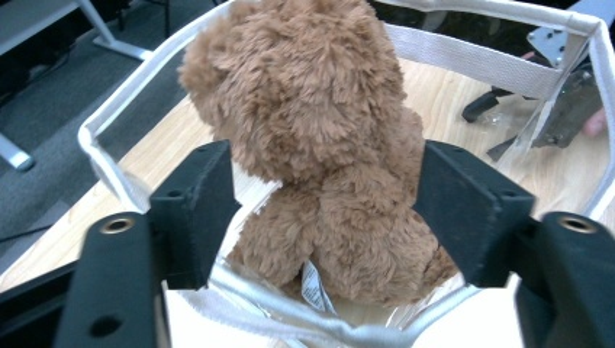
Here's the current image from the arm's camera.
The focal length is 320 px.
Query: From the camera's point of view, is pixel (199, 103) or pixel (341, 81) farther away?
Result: Pixel (199, 103).
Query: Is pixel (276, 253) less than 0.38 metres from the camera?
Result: Yes.
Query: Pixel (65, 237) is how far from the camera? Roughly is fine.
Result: 0.37 metres.
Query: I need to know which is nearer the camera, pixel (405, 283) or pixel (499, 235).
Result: Pixel (499, 235).
